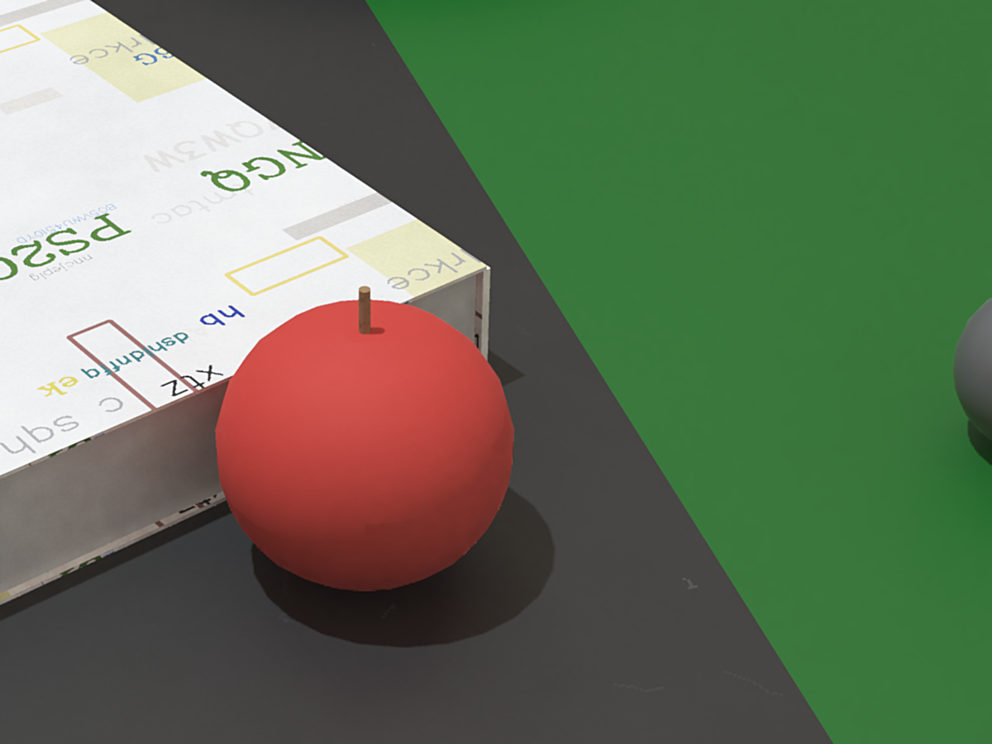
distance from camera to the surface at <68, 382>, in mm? about 507 mm
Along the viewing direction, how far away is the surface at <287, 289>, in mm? about 538 mm
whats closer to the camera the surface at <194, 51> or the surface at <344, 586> the surface at <344, 586>
